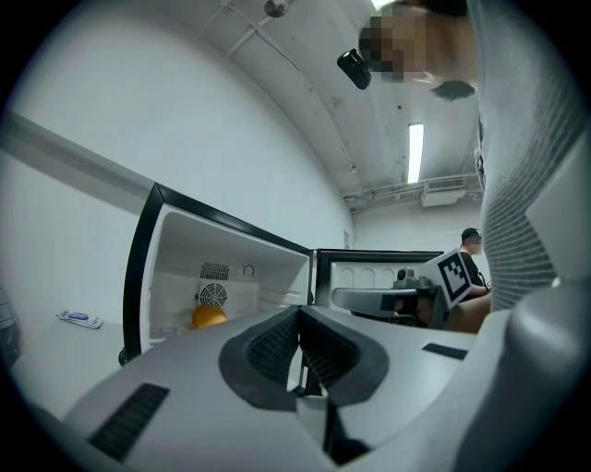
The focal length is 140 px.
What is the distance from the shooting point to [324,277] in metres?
0.384

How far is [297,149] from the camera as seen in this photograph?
5.708ft

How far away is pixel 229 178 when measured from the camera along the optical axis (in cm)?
91.5

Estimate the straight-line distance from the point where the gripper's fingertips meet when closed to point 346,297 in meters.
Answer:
0.076

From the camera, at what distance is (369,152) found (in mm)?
2154

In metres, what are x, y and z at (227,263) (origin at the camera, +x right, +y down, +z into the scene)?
(-0.221, 0.090, 0.424)

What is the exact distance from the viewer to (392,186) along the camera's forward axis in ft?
8.834

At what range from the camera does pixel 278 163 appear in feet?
4.502

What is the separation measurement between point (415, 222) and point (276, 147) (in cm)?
343.0

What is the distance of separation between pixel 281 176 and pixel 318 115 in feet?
3.927

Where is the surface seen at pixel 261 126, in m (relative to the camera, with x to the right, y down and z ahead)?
(-0.353, -1.145, 1.218)

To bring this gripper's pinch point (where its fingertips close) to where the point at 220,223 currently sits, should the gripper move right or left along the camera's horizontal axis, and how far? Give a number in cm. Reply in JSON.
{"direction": "left", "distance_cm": 13.1}

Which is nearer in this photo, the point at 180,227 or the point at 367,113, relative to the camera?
the point at 180,227

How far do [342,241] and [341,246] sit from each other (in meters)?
0.109

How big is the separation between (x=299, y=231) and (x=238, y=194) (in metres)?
0.766

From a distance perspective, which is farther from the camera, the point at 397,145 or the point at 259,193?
the point at 397,145

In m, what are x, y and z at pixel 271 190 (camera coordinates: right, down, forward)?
(-0.219, -0.424, 1.249)

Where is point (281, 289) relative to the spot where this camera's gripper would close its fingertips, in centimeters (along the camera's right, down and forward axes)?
(-5.6, 12.9, 33.8)

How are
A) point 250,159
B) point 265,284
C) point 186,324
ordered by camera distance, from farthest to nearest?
point 250,159 > point 265,284 > point 186,324

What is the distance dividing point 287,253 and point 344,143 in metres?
2.514

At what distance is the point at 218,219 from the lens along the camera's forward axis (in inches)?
8.24

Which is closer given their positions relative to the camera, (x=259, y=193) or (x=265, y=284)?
(x=265, y=284)

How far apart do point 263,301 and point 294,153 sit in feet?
5.776

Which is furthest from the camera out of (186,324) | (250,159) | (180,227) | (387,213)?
(387,213)

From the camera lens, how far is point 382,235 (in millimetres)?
3088

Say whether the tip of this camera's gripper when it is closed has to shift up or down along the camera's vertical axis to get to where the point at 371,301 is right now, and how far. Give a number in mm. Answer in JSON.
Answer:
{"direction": "down", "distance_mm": 25}

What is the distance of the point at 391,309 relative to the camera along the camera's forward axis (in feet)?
0.445
